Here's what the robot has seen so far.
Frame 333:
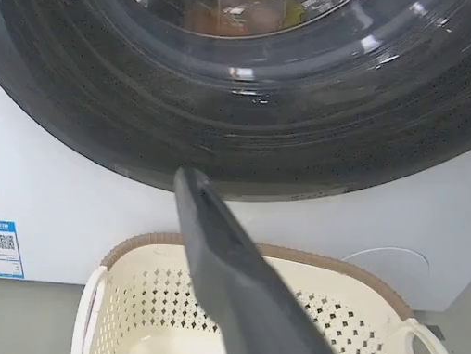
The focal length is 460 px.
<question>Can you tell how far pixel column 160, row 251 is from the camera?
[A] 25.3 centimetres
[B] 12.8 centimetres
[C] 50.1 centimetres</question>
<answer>C</answer>
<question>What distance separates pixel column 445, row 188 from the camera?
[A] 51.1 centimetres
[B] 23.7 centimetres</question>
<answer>A</answer>
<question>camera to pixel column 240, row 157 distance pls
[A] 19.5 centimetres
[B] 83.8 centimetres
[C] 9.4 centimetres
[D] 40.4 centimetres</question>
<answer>D</answer>
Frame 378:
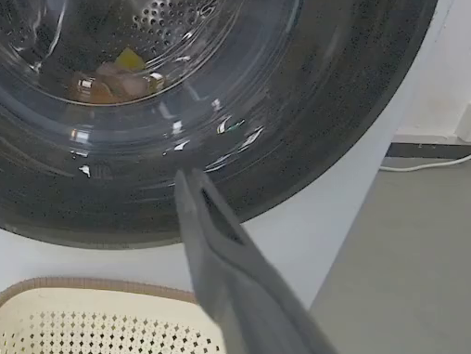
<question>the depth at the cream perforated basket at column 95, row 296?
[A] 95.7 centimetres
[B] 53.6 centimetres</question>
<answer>B</answer>
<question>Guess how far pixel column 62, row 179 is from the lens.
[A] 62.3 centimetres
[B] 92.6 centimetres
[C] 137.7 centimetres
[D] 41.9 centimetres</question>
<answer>D</answer>
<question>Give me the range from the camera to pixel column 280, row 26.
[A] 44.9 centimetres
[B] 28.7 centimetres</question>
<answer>A</answer>
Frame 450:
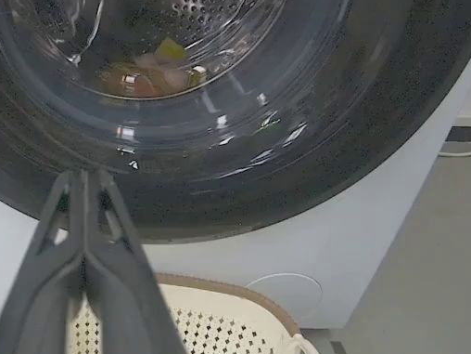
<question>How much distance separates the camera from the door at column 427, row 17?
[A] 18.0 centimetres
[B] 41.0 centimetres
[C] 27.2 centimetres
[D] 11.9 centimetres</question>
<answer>B</answer>
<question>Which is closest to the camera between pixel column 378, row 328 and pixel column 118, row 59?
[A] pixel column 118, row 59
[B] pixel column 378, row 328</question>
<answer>A</answer>
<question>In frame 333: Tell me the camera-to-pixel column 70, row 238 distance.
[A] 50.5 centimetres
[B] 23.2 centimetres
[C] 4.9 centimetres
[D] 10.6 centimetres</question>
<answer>A</answer>
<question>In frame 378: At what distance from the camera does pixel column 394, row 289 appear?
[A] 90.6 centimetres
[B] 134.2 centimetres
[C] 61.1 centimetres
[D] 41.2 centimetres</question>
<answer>A</answer>
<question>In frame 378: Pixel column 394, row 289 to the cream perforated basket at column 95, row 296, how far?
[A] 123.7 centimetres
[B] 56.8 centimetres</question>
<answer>B</answer>
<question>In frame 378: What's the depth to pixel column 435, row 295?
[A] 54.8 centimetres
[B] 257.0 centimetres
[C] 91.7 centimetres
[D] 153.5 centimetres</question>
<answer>C</answer>
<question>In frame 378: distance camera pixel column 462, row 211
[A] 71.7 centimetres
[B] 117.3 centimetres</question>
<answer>B</answer>
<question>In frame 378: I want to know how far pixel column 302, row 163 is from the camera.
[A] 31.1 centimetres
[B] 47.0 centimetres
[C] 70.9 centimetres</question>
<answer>B</answer>
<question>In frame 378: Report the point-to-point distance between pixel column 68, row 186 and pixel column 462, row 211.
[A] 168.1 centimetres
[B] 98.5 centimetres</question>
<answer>B</answer>
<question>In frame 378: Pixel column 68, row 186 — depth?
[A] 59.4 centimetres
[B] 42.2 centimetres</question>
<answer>B</answer>
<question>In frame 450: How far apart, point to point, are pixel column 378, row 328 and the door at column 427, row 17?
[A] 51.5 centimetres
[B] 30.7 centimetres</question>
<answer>A</answer>
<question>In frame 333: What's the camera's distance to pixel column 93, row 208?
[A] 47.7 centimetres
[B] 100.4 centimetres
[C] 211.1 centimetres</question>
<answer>A</answer>
